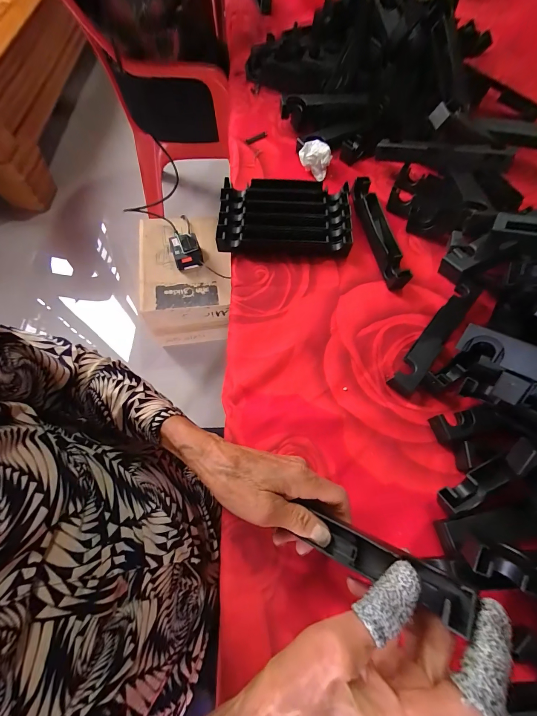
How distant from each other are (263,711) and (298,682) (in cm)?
3.4

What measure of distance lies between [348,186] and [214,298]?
41.1 cm

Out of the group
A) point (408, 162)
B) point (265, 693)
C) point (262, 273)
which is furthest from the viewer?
point (408, 162)

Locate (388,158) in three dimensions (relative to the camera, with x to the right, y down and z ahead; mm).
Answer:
(214, -356, 534)

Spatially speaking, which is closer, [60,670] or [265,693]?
[265,693]

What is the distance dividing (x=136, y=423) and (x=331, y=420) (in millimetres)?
213

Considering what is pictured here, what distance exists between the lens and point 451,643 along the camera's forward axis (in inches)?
7.17

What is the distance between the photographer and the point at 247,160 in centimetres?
52.1

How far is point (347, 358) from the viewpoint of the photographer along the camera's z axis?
15.48 inches

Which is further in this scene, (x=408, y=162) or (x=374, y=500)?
(x=408, y=162)

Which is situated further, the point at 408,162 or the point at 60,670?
the point at 408,162

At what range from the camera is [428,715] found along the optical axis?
14.9 cm

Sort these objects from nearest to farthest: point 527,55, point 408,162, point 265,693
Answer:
1. point 265,693
2. point 408,162
3. point 527,55

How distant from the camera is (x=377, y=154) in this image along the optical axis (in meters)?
0.533

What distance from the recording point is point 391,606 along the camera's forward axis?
172mm

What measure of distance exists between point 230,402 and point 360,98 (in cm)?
61.4

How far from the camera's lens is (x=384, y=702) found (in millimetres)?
155

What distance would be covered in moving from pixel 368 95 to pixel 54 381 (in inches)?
27.81

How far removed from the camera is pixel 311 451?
13.28 inches

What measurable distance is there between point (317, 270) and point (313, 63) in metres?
0.501

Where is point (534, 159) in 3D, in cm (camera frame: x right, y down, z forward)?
(49.2, -36.7, 55.2)

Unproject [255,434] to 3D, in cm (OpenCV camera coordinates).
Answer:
(-1.5, 8.8, 34.0)

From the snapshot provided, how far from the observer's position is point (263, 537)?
0.989 feet
